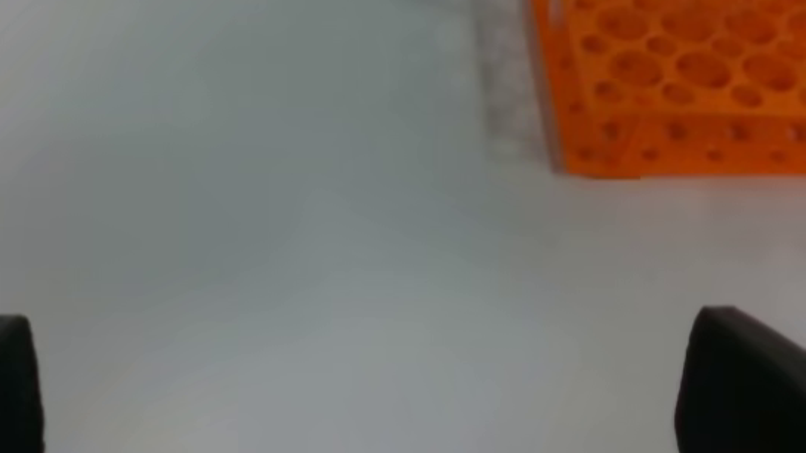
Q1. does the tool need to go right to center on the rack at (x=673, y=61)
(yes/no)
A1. Yes.

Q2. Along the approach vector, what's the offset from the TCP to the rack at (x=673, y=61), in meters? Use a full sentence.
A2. The fingertips would draw level with the rack at (x=673, y=61) after a forward move of 0.356 m.

